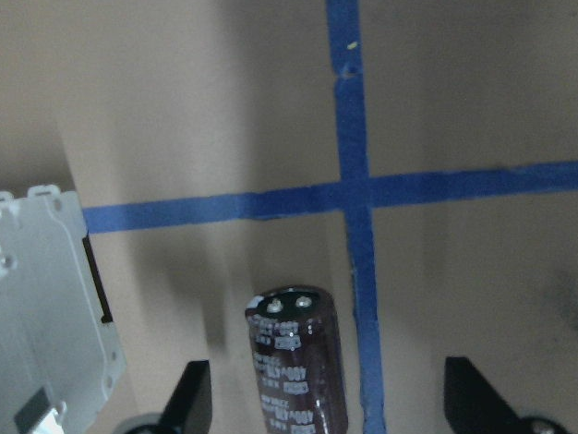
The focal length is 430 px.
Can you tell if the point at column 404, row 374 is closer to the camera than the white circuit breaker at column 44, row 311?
No.

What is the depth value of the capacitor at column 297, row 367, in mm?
137 millimetres.

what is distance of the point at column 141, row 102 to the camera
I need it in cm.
14.6 centimetres.

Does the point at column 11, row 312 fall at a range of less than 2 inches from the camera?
No.

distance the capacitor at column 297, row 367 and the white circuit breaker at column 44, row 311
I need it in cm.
8.0 centimetres.

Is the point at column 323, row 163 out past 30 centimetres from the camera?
No.

